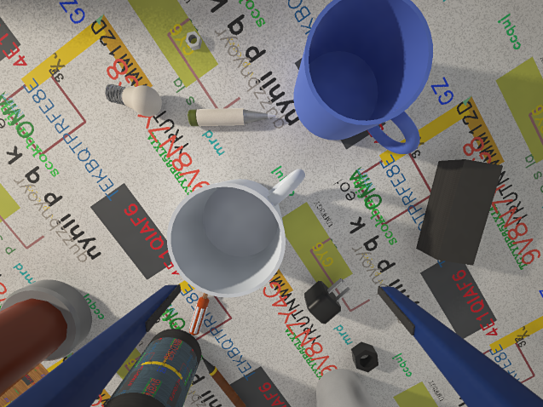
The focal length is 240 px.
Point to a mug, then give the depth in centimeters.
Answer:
(230, 235), 26.6 centimeters

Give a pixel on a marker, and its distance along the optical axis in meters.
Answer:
(224, 117), 0.238 meters

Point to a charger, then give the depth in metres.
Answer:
[324,300], 0.242 metres

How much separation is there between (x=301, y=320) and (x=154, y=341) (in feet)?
0.547

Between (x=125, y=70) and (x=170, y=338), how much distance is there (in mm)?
287

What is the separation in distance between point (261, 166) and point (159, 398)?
229mm

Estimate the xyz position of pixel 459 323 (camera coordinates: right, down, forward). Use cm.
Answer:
(22.0, 14.0, 28.3)

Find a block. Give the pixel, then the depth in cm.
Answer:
(458,209), 22.9 cm

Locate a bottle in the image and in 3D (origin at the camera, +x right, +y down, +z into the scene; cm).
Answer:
[151, 390], at (-10.4, 16.1, 20.7)

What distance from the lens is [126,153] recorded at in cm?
25.9

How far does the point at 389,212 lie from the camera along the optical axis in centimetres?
26.6

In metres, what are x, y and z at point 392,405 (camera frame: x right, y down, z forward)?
(0.150, 0.252, 0.298)

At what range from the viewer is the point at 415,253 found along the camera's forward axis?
0.892 feet

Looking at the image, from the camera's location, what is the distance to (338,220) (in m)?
0.267

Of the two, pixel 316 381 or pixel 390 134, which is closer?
pixel 390 134

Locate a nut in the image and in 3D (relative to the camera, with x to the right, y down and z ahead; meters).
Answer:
(366, 361), at (0.113, 0.186, 0.284)

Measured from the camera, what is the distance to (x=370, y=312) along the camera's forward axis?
0.924ft

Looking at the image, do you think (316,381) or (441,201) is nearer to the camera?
(441,201)

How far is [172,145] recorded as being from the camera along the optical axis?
0.257 metres

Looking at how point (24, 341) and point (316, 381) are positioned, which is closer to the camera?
point (24, 341)

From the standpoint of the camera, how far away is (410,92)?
0.180 meters

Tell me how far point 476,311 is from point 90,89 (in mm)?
488

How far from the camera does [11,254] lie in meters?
0.274
